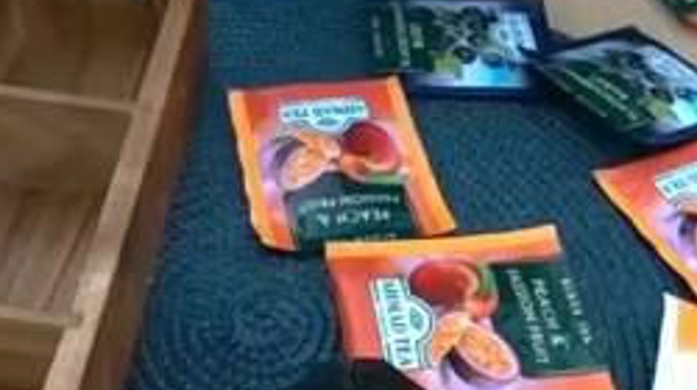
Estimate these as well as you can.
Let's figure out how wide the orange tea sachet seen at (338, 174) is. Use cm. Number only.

6.4

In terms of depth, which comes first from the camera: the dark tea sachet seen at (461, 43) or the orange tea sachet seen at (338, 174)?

orange tea sachet

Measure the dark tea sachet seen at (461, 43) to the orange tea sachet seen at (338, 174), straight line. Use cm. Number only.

9.0

